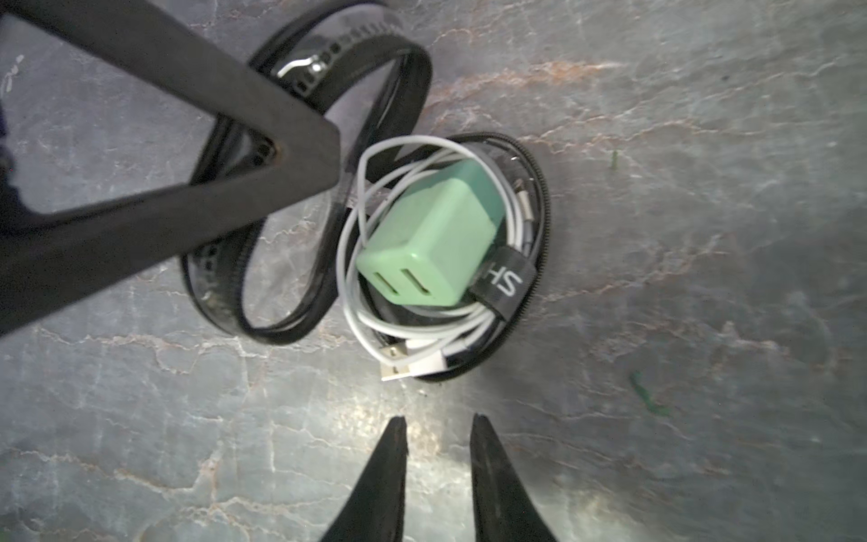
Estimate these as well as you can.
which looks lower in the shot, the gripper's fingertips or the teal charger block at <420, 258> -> the gripper's fingertips
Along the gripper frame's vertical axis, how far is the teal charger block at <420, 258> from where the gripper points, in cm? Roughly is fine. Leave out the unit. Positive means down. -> -5
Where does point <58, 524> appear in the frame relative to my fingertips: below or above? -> below
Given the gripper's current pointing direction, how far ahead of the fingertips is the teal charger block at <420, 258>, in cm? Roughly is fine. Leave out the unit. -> 2
